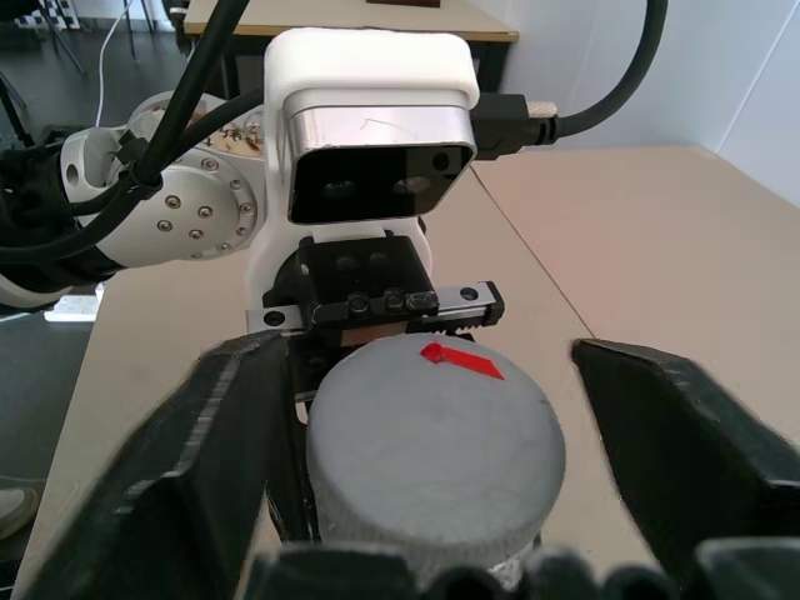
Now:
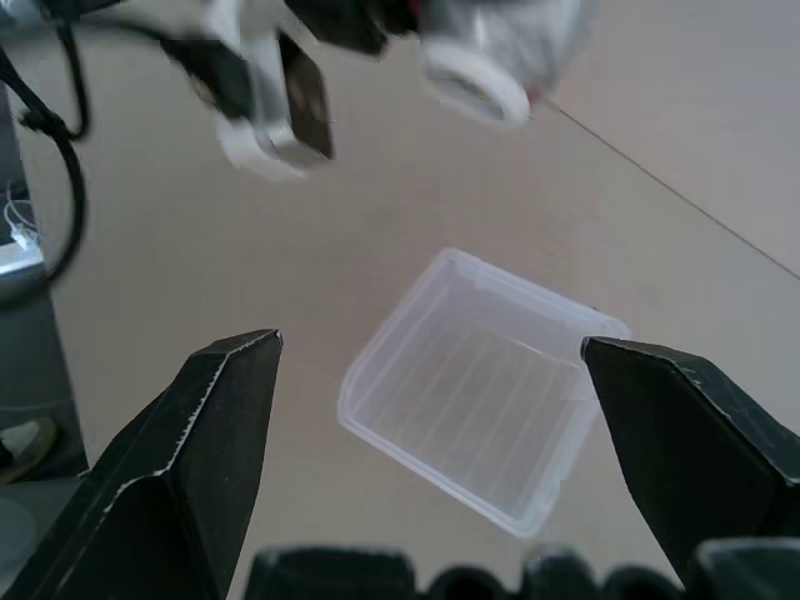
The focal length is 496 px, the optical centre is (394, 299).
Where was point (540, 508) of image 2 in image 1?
out of view
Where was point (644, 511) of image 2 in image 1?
on the gripper
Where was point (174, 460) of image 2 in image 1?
on the gripper
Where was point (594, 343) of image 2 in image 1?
on the gripper
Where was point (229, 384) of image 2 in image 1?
on the gripper
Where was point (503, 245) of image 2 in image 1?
out of view
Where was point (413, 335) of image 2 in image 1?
out of view
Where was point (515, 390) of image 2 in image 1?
out of view
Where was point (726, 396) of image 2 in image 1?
on the gripper
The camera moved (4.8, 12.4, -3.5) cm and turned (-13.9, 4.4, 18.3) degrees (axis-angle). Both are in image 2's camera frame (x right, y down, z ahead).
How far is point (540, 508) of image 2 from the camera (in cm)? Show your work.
Same point in image 1: out of view, so can't triangulate
Depth by eye: about 22.0 cm
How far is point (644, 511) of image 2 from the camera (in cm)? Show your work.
Same point in image 1: it moves with the camera, so can't triangulate
Depth by eye: about 8.2 cm
